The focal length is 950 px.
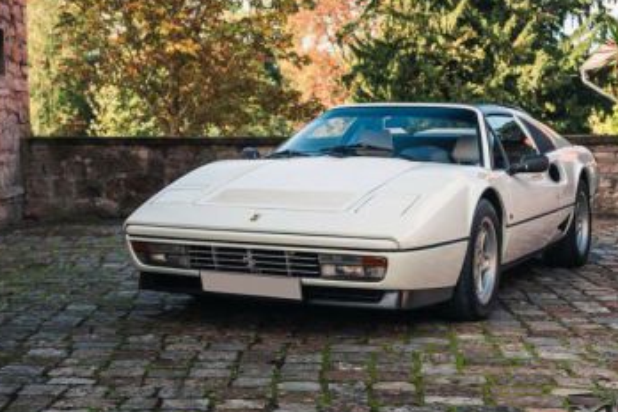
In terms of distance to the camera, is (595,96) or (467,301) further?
(595,96)

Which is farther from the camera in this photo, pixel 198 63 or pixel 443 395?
pixel 198 63

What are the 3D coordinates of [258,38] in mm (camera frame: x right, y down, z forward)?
(-1199, -3979, 22302)

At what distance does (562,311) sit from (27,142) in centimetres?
813

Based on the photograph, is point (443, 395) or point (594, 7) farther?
point (594, 7)

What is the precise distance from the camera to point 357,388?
3.96 meters

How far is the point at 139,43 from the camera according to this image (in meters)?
22.6

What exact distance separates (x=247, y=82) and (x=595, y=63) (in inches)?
324

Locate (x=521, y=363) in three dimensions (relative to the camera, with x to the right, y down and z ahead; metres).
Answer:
(0.97, 0.72, 4.36)

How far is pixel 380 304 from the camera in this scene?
4737 millimetres

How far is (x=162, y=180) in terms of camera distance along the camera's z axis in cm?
1214

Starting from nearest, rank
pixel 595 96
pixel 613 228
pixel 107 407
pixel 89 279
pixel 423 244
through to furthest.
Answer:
pixel 107 407 < pixel 423 244 < pixel 89 279 < pixel 613 228 < pixel 595 96

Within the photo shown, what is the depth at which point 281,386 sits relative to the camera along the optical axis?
399cm

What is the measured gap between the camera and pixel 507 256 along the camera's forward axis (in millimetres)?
5700

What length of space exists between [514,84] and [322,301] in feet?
49.5

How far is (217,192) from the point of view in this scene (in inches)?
208

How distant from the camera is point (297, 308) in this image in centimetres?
566

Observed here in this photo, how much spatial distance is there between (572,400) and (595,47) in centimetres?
1643

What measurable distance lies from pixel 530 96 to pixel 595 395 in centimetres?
1578

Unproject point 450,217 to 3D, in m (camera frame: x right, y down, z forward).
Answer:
(0.73, 0.06, 4.89)

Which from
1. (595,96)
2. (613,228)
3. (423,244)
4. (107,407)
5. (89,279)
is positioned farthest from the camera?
(595,96)

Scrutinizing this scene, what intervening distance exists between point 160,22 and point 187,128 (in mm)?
2951

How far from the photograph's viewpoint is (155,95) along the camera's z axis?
23351 mm
